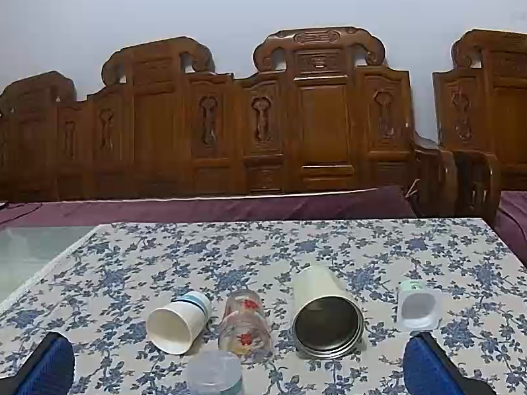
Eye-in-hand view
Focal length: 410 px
Query: If the robot grabbed at the view's centre and missed the small green-and-white cup at [418, 305], on which side of the small green-and-white cup at [418, 305] did that attempt land, left or right?
A. right
B. left
Result: B
Query: After rotating the photo 90 degrees clockwise, is the white paper cup at [178, 322] lower or higher than the small green-and-white cup at [418, 305]?
A. lower
B. higher
Result: B
